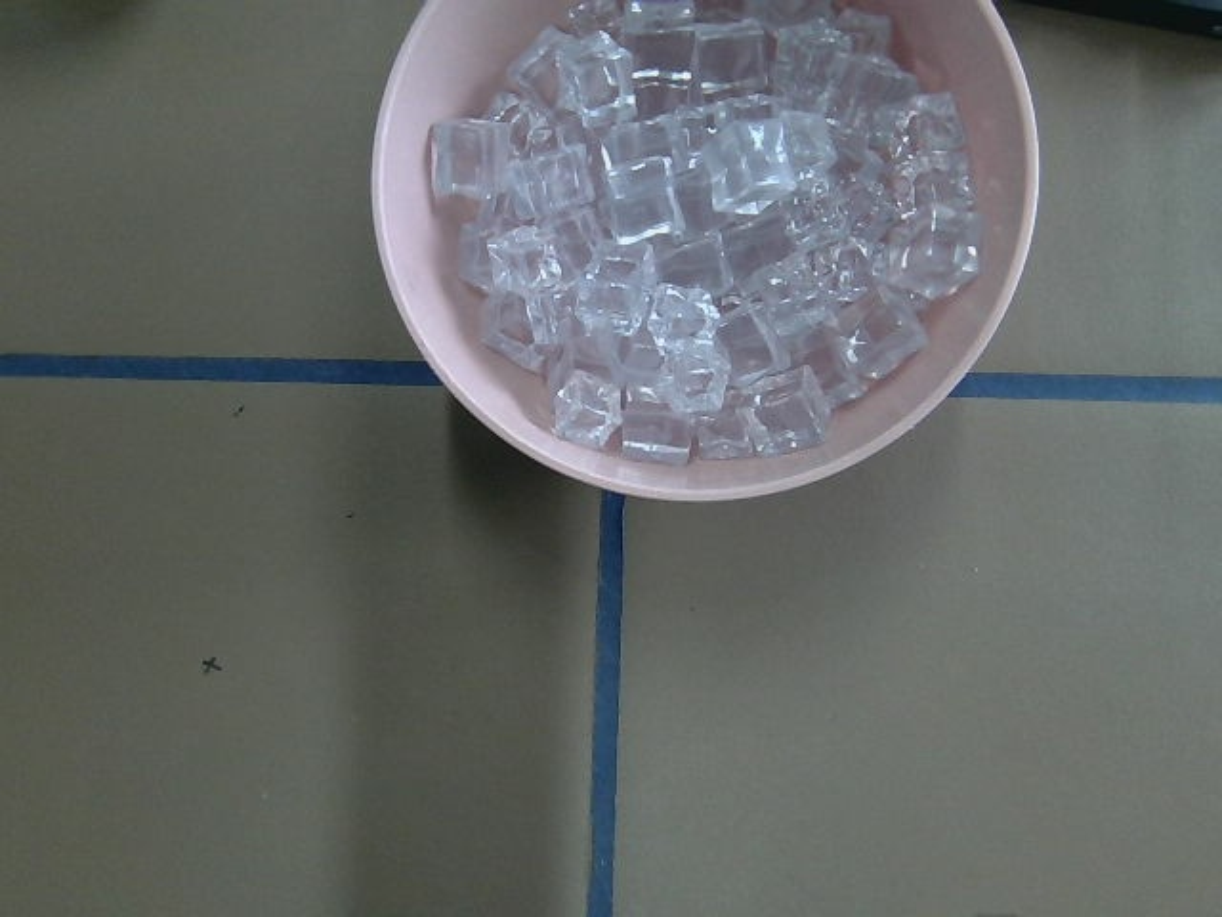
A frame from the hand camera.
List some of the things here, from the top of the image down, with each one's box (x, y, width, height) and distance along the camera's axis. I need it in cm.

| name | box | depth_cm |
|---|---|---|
| pink bowl | [372, 0, 667, 501] | 29.7 |
| clear plastic cube | [693, 21, 76, 80] | 30.5 |
| clear plastic cube | [508, 27, 67, 82] | 31.8 |
| clear plastic cube | [558, 32, 80, 96] | 30.9 |
| clear plastic cube | [432, 118, 78, 83] | 31.0 |
| clear plastic cube | [705, 118, 91, 98] | 29.7 |
| clear plastic cube | [508, 145, 88, 75] | 31.1 |
| clear plastic cube | [603, 157, 81, 88] | 30.0 |
| clear plastic cube | [880, 204, 101, 96] | 29.5 |
| clear plastic cube | [487, 225, 93, 71] | 31.2 |
| clear plastic cube | [655, 231, 78, 65] | 30.1 |
| clear plastic cube | [577, 243, 80, 91] | 30.3 |
| clear plastic cube | [647, 283, 73, 67] | 30.2 |
| clear plastic cube | [836, 292, 92, 88] | 30.2 |
| clear plastic cube | [716, 300, 73, 86] | 30.4 |
| clear plastic cube | [661, 338, 68, 77] | 30.4 |
| clear plastic cube | [743, 365, 88, 92] | 30.4 |
| clear plastic cube | [554, 371, 68, 78] | 30.9 |
| clear plastic cube | [622, 386, 71, 80] | 30.8 |

